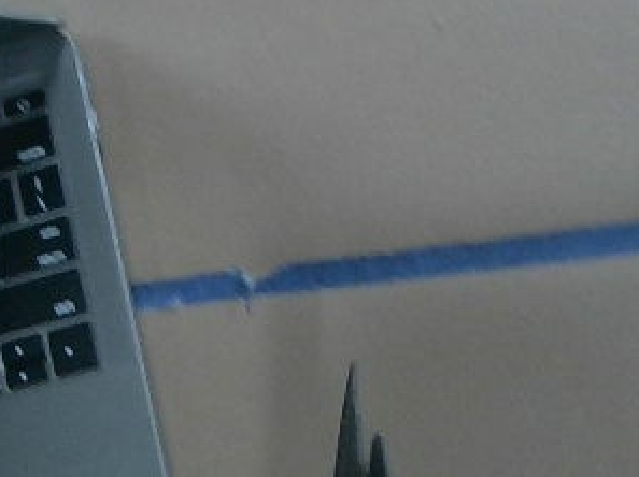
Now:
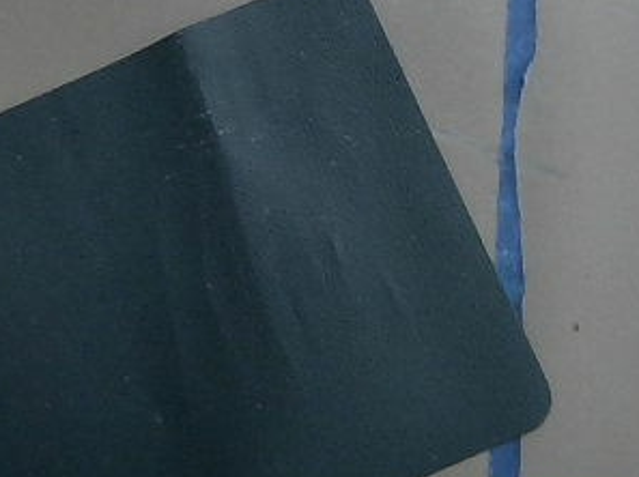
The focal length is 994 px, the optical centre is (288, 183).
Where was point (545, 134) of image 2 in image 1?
out of view
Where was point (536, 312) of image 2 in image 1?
out of view
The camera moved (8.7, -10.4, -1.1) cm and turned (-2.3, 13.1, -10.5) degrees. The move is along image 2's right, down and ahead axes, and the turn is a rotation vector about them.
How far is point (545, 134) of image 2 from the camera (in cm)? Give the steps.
Match in image 1: out of view, so can't triangulate
Estimated depth ≈ 32.7 cm
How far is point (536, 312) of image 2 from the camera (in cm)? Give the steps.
Match in image 1: out of view, so can't triangulate
Estimated depth ≈ 32.2 cm
